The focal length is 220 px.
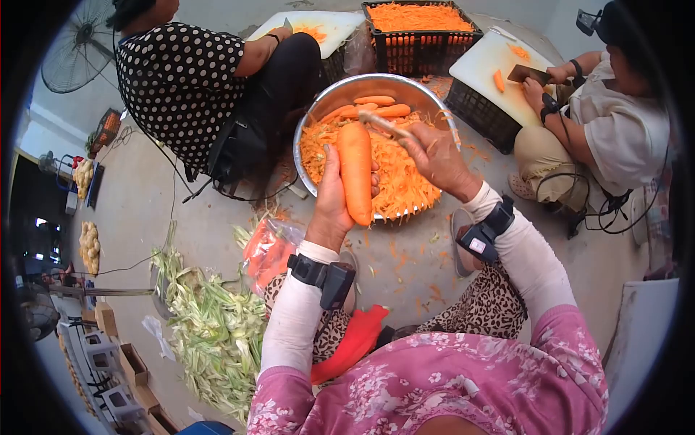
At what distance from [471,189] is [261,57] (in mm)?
581

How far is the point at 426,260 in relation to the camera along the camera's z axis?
2.388 ft

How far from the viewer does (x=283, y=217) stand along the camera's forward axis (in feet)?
2.749

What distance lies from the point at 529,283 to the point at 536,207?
0.739 metres

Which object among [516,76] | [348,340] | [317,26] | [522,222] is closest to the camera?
[522,222]

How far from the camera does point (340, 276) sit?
28.2 centimetres

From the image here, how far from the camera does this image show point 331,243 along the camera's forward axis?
31.7 centimetres

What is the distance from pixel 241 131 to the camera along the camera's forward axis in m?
0.544

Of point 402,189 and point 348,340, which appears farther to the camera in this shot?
point 402,189

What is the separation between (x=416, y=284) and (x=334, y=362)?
18.36 inches

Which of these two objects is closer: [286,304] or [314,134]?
[286,304]

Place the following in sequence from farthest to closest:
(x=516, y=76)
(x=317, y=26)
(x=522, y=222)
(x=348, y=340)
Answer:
(x=317, y=26) → (x=516, y=76) → (x=348, y=340) → (x=522, y=222)

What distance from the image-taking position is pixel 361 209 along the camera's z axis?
0.998 feet

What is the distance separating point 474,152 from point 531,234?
0.655 m

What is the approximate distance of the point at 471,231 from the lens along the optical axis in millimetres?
276

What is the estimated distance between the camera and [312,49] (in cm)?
52.0

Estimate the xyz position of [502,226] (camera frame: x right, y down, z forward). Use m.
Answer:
(0.216, 0.021, 0.258)

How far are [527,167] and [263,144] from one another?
0.749 metres

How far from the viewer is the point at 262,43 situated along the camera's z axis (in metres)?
0.438

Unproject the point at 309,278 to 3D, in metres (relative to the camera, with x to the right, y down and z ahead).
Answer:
(-0.055, 0.094, 0.301)

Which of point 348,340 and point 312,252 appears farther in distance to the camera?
point 348,340

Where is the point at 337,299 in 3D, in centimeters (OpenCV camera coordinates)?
(-1.5, 12.0, 29.0)

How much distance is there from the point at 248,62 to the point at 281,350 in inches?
24.10
